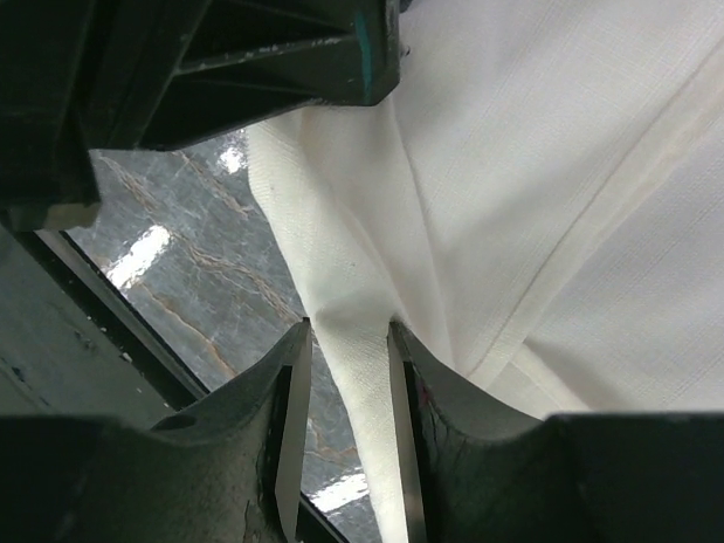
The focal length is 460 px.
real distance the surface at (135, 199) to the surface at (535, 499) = 18.7 cm
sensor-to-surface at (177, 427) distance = 6.9 cm
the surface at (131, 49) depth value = 6.3 cm
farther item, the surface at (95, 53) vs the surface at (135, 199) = the surface at (135, 199)
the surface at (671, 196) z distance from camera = 14.3 cm
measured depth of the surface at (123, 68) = 6.6 cm
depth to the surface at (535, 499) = 4.0 cm
